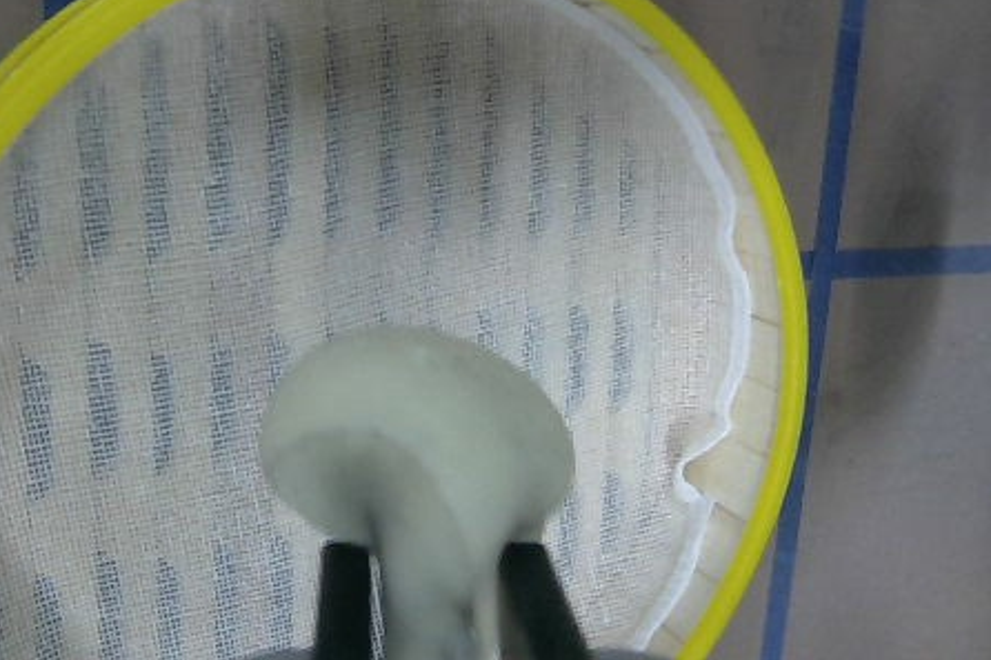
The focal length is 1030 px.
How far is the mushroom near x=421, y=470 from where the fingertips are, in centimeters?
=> It measures 2.2 cm.
